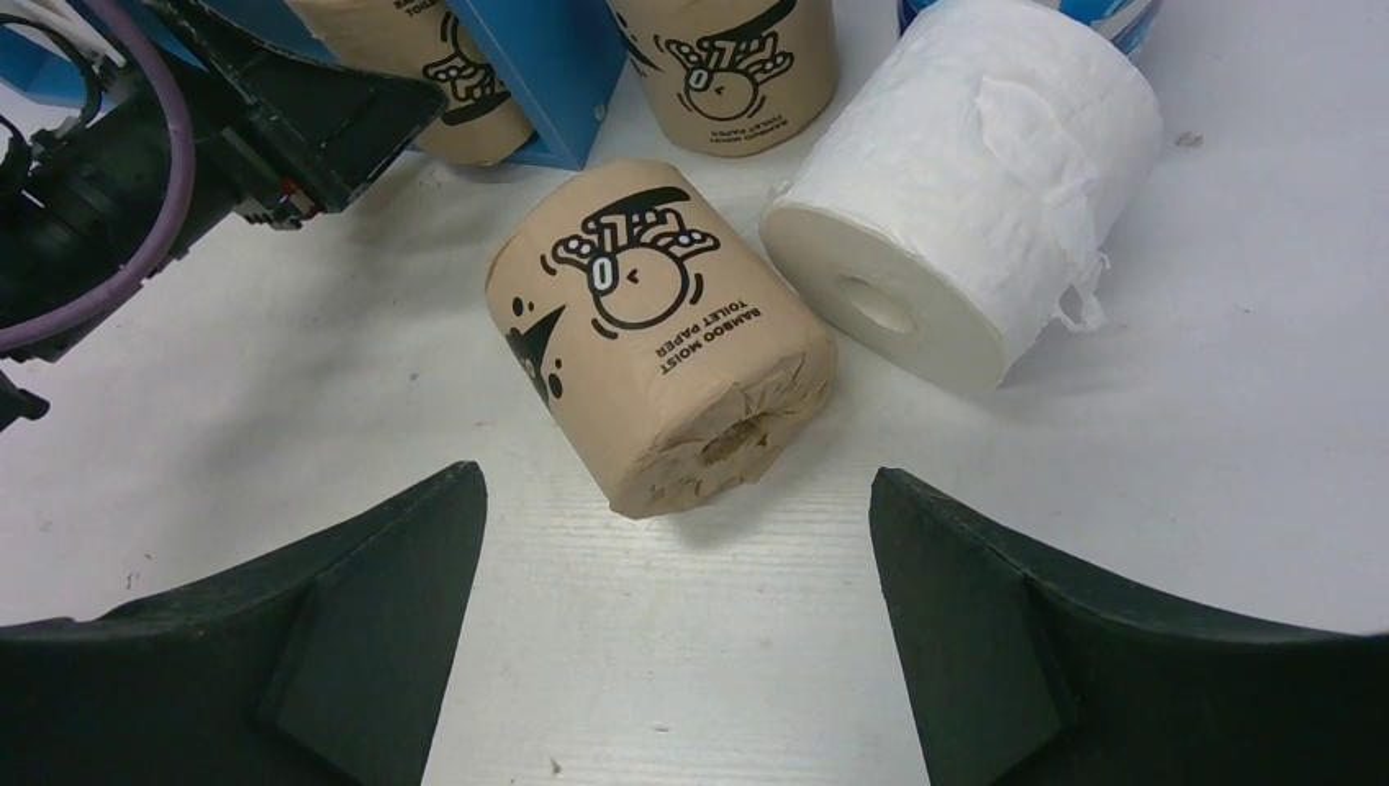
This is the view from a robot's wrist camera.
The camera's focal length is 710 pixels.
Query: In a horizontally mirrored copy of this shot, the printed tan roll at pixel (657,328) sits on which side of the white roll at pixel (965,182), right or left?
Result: Right.
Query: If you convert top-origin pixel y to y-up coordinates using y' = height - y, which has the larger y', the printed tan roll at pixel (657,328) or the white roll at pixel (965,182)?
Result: The white roll.
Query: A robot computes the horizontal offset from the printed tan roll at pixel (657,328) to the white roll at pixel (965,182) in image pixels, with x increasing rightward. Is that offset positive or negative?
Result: Positive.
